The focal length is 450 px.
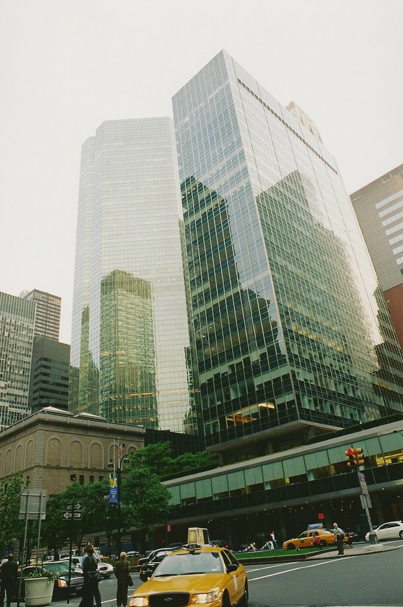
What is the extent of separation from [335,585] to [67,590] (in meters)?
12.3

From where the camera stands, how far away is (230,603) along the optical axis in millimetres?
9453

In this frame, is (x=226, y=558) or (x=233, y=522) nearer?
(x=226, y=558)

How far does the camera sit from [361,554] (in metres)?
23.2

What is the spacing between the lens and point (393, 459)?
4412cm

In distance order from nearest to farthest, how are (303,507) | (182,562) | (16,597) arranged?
(182,562) → (16,597) → (303,507)

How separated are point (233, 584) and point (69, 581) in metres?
13.0

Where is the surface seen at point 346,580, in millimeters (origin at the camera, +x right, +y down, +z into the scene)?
(4521, 8626, 13914)

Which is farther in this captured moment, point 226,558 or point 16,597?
point 16,597

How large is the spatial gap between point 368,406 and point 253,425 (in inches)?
997

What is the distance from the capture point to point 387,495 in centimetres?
4834

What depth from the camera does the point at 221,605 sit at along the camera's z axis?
8719 mm

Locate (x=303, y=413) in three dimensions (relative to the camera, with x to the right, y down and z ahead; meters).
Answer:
(13.53, 14.64, 59.38)

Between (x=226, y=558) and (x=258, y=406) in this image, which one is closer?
(x=226, y=558)

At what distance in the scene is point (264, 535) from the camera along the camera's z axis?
53.3m

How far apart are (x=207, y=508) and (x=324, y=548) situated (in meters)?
30.2

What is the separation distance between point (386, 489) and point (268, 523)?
17103 millimetres

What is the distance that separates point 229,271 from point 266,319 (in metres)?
13.6

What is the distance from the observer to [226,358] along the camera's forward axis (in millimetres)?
71375

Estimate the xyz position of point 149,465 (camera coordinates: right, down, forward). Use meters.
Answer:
(-8.64, 27.01, 74.31)

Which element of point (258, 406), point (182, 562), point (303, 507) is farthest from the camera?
point (258, 406)

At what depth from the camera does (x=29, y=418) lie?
75750 millimetres

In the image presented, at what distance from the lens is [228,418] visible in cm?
6769
